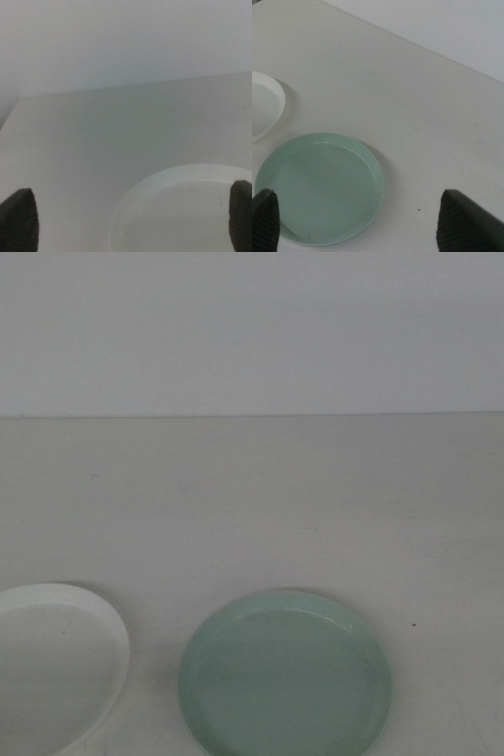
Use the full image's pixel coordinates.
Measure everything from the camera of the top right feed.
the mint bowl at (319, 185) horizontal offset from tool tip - left 0.041 m
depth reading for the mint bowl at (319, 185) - 0.465 m
